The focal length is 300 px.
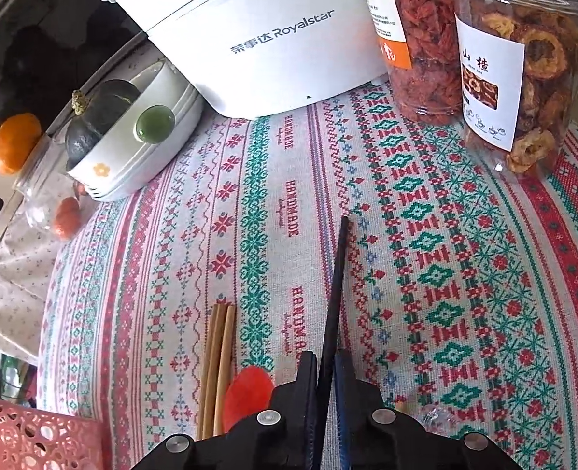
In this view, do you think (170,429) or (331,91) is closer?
(170,429)

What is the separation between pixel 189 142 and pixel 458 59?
24.4cm

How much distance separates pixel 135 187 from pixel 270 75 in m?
0.168

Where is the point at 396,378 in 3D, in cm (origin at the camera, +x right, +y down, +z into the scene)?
(4.3, 5.7, 10.4)

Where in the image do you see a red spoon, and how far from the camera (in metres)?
(246, 396), 0.125 metres

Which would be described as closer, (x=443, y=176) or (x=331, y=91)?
(x=443, y=176)

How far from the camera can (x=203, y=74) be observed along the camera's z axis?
0.636ft

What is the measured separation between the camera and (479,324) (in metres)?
0.098

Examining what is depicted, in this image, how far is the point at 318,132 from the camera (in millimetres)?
196

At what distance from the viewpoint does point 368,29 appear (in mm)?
149

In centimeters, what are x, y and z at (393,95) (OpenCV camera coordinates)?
(6.5, -9.6, 17.5)

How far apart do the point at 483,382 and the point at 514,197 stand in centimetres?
9.2

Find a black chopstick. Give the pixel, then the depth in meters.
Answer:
(332, 311), 0.127 meters

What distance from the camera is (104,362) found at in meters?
0.189

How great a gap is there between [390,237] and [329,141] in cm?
8.3

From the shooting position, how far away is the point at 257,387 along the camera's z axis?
0.127 m

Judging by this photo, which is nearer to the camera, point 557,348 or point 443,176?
point 557,348

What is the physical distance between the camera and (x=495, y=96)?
0.090 metres

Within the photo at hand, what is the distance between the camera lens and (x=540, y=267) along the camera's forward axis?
3.77 inches
